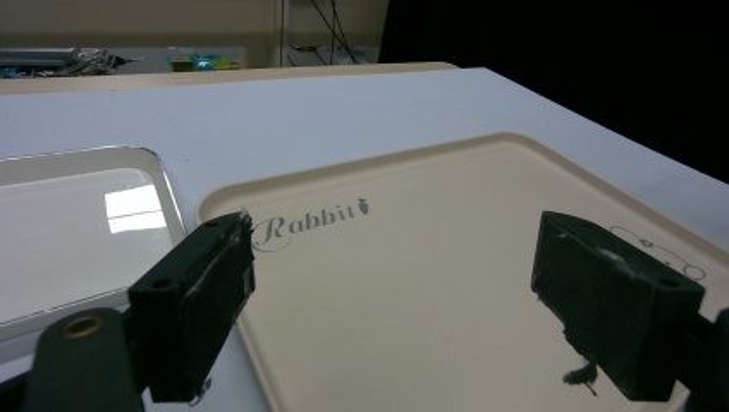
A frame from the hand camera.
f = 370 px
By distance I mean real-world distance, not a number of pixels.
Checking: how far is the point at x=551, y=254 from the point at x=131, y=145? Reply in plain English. They're about 14.2 in apart.
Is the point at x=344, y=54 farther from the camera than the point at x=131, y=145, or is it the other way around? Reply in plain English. The point at x=344, y=54, I'd say.
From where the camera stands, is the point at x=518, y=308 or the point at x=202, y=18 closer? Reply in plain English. Closer: the point at x=518, y=308
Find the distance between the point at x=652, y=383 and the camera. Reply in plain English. The point at x=652, y=383 sits about 2.6 in away.
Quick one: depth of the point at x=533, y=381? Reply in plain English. The point at x=533, y=381 sits about 8.5 in away.
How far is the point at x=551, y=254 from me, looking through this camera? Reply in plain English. Around 3.5 in.
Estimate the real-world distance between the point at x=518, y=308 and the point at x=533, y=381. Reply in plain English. Close to 2.1 in.
